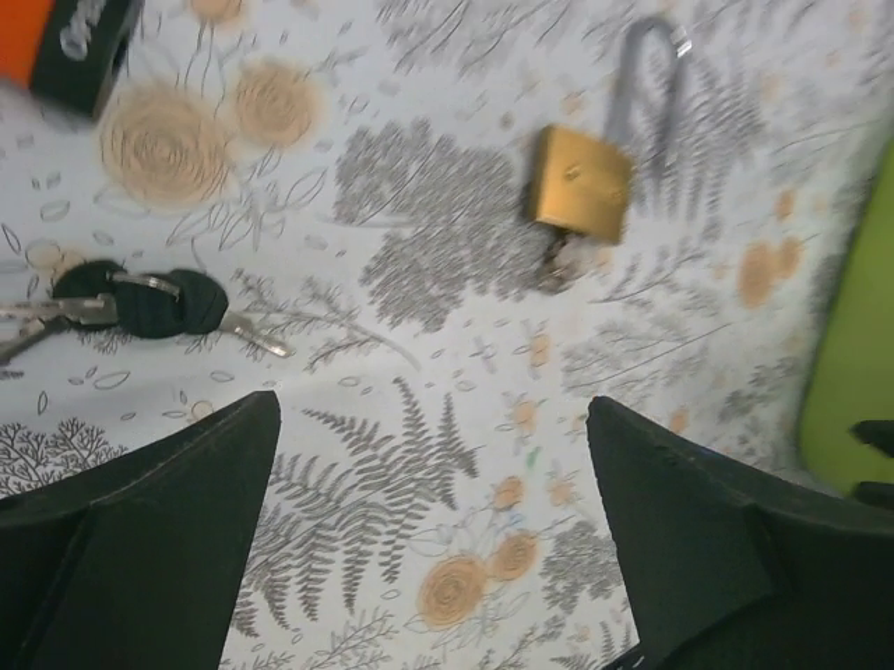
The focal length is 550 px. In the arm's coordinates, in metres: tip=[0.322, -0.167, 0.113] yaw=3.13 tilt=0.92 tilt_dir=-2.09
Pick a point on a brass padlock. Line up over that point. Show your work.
Brass padlock: pixel (581, 170)
Going straight down, the gripper lands at: (316, 363)
Offset right in the image ≈ 0.122 m
Offset up in the image ≈ 0.085 m
Image right, in the arm's axes = (cos(yaw), sin(yaw)) = (cos(3.13), sin(3.13)) = (-1.000, 0.012)
Image up, in the arm's axes = (-sin(yaw), cos(yaw)) = (-0.012, -1.000)
Move = offset right × image right + offset up × image up = 0.122 × (-1.000, 0.012) + 0.085 × (-0.012, -1.000) = (-0.123, -0.084) m
Goal = tip + move = (0.322, -0.167) + (-0.123, -0.084) = (0.199, -0.251) m
Distance to move = √((-0.123)² + (-0.084)²) = 0.149 m
Already lined up (within 0.02 m)? 0.149 ≥ 0.02, so no
